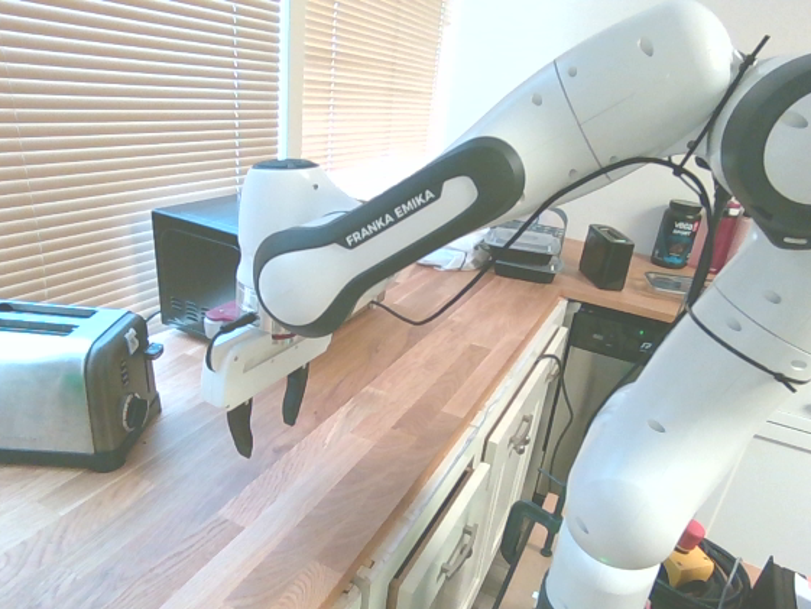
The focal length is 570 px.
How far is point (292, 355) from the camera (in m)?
0.694
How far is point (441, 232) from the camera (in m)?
0.454
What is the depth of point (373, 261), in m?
0.473
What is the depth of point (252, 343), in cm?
61.4
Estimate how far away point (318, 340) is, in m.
0.738
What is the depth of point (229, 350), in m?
0.592
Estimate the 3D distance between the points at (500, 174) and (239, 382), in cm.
35.7
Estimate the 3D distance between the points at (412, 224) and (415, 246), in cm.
1.7
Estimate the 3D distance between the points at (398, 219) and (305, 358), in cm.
31.7
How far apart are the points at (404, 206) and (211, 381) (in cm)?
29.4
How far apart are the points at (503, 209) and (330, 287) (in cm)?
15.7
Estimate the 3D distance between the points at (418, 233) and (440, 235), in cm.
1.8
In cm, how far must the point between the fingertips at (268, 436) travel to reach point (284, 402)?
4.9
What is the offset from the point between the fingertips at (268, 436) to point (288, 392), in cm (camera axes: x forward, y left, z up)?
1.2, -2.4, 5.6
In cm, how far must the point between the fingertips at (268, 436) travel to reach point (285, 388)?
6.6
